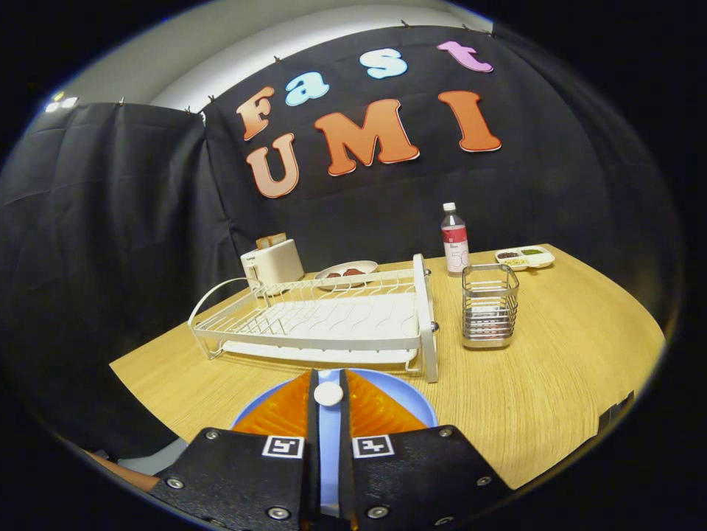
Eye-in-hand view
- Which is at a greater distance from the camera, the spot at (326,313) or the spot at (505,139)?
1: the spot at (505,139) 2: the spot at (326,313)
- 1
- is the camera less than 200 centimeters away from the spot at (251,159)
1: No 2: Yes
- 2
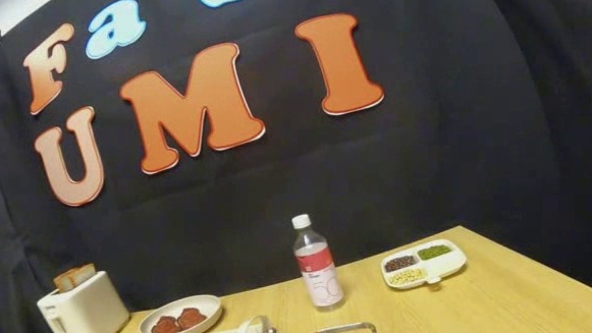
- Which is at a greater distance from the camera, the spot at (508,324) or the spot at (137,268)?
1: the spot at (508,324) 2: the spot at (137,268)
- 2
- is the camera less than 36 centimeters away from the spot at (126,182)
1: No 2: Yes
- 1
